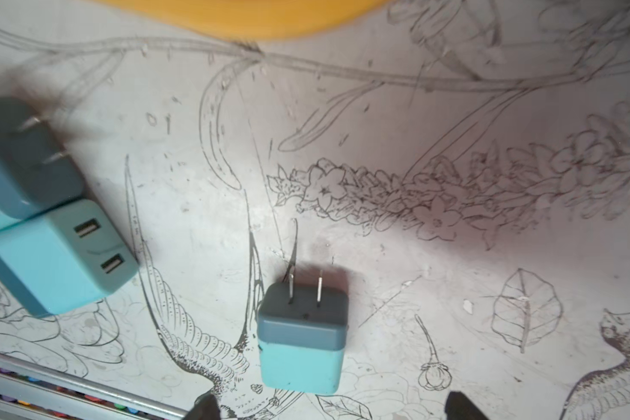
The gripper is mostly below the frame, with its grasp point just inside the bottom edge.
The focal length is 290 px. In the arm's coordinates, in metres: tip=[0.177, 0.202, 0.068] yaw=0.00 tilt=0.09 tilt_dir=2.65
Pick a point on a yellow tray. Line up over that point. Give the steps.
Yellow tray: pixel (244, 18)
Going straight down, the gripper lands at: (342, 336)
Offset right in the picture ≈ -0.039 m
Offset up in the picture ≈ 0.113 m
Picture right, in the arm's axes = (cos(yaw), sin(yaw)) = (cos(0.00), sin(0.00)) = (1.000, 0.000)
Picture up, in the arm's axes = (-sin(yaw), cos(yaw)) = (0.000, 1.000)
Move = offset right × picture right + offset up × picture up = -0.039 × (1.000, 0.000) + 0.113 × (0.000, 1.000) = (-0.039, 0.113) m
Goal = tip + move = (0.177, 0.202) + (-0.039, 0.113) = (0.138, 0.315) m
Distance to move = √((-0.039)² + 0.113²) = 0.120 m
Lined up before the move (within 0.02 m)? 0.120 ≥ 0.02, so no
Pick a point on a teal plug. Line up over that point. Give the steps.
Teal plug: pixel (61, 258)
Going straight down, the gripper lands at: (342, 336)
Offset right in the picture ≈ -0.121 m
Offset up in the picture ≈ 0.030 m
Picture right, in the arm's axes = (cos(yaw), sin(yaw)) = (cos(0.00), sin(0.00)) = (1.000, 0.000)
Picture up, in the arm's axes = (-sin(yaw), cos(yaw)) = (0.000, 1.000)
Move = offset right × picture right + offset up × picture up = -0.121 × (1.000, 0.000) + 0.030 × (0.000, 1.000) = (-0.121, 0.030) m
Goal = tip + move = (0.177, 0.202) + (-0.121, 0.030) = (0.056, 0.232) m
Distance to move = √((-0.121)² + 0.030²) = 0.125 m
Lined up before the move (within 0.02 m)? 0.125 ≥ 0.02, so no
